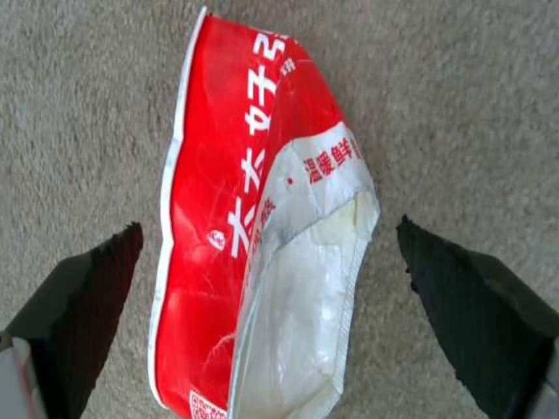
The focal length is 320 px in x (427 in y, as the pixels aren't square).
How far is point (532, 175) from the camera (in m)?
0.126
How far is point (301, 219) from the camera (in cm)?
10.3
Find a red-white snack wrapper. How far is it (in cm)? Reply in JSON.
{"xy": [270, 211], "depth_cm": 10.0}
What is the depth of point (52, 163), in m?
0.218
